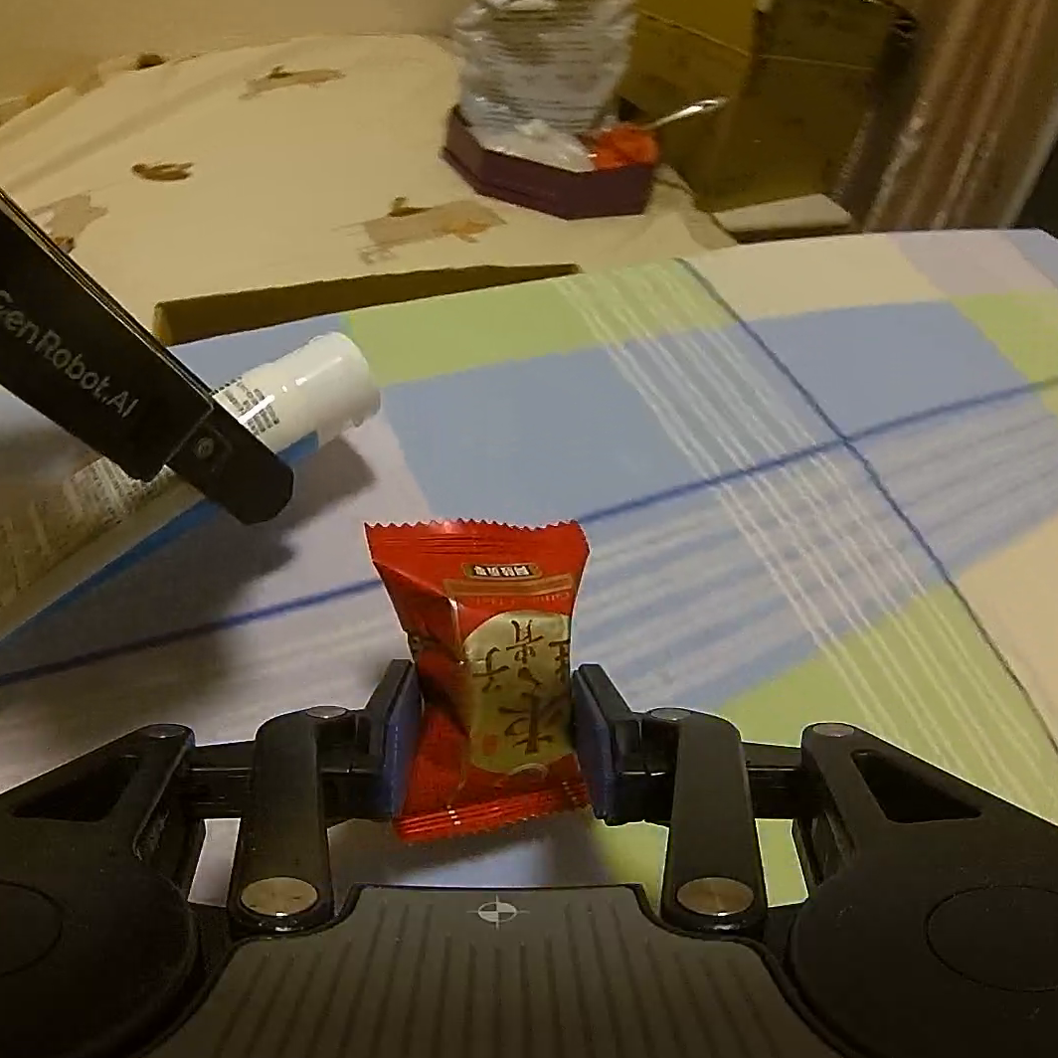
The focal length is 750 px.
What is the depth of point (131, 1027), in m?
0.04
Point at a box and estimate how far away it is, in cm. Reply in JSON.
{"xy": [793, 70], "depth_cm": 90.9}
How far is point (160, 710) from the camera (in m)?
0.17
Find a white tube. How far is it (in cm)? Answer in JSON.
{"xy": [307, 397], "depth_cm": 18.8}
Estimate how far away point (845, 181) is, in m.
1.31
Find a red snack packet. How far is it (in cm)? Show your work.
Position in the image: (484, 599)
Edge pixels: (474, 521), (504, 824)
Span in the image = √((504 - 474)² + (824 - 521)²) = 304 px
True span ≈ 5.7 cm
Distance from the camera = focal length × true span / span in the image = 750 × 5.7 / 304 = 14.1 cm
